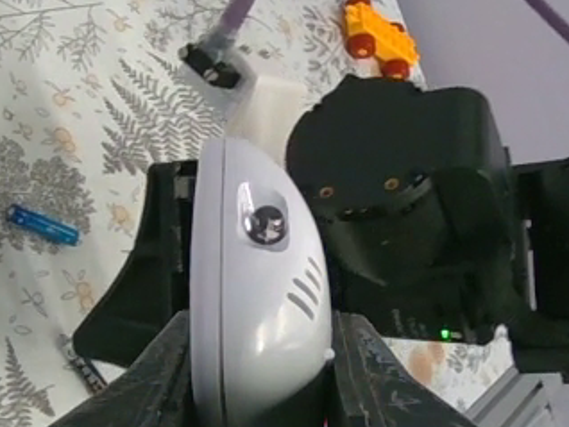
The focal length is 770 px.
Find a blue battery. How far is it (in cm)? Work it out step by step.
Location: (49, 229)
Endpoints: (7, 211), (77, 240)
Apparent span = √((77 - 7)² + (240 - 211)²) = 76 px
True span ≈ 4.2 cm
Distance from the camera = focal length × true span / apparent span = 770 × 4.2 / 76 = 42.6 cm
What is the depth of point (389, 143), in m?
0.252
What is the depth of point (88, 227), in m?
0.465
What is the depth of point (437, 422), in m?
0.092
